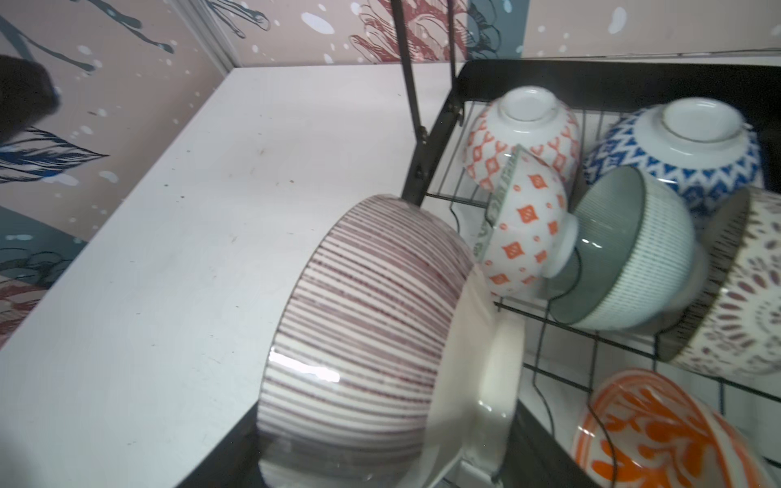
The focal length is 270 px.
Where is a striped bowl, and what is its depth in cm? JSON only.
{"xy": [391, 375], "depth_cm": 6.8}
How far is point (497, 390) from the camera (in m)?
0.076
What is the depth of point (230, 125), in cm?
51.5
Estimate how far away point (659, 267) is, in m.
0.142
